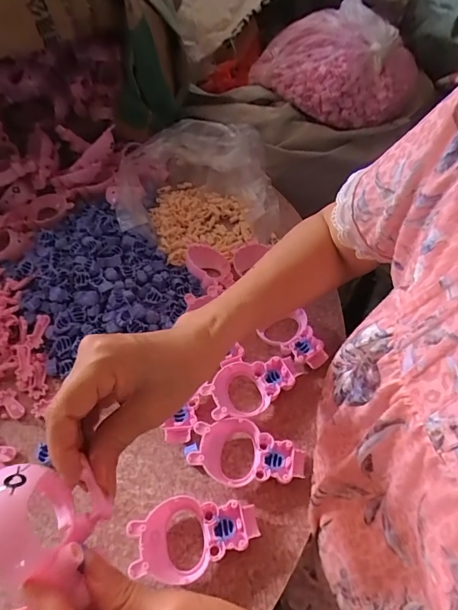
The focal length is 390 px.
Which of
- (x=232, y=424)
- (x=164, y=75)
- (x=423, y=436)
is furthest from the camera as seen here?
(x=164, y=75)

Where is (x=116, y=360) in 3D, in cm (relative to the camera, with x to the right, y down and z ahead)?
(-6.6, 3.2, 22.6)

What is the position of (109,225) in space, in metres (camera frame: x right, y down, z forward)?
(-0.165, -0.110, 0.537)

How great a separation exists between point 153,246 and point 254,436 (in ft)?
1.004

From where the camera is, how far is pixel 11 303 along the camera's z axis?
0.460m

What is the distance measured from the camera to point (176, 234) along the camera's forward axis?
0.568 m

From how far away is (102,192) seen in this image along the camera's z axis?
0.648 meters

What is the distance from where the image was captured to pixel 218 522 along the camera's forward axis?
12.87 inches

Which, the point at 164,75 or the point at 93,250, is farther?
the point at 164,75

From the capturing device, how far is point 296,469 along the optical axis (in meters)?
0.347

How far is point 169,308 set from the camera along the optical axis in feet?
1.552

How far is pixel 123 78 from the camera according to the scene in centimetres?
66.2

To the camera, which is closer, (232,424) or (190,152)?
(232,424)

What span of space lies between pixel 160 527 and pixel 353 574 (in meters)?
0.158

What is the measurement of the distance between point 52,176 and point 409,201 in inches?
22.69

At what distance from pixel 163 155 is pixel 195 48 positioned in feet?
1.402

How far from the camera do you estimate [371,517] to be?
0.289 meters

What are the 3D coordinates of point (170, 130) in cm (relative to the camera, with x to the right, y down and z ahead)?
(-8.0, -24.0, 53.3)

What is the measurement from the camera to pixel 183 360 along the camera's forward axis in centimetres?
25.7

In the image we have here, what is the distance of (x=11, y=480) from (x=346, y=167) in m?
0.703

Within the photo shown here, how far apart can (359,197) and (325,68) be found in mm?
452

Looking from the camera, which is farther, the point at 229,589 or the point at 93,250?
the point at 93,250

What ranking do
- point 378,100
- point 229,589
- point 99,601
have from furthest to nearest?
point 378,100 → point 229,589 → point 99,601
